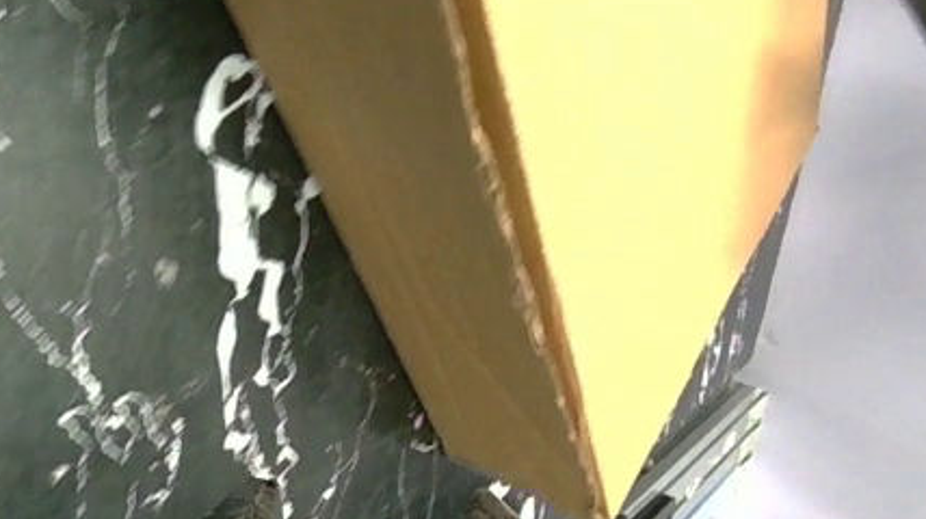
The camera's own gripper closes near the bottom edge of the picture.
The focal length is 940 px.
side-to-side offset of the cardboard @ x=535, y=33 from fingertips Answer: 2.9 centimeters right
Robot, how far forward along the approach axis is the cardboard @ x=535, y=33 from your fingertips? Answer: Approx. 6.8 centimeters
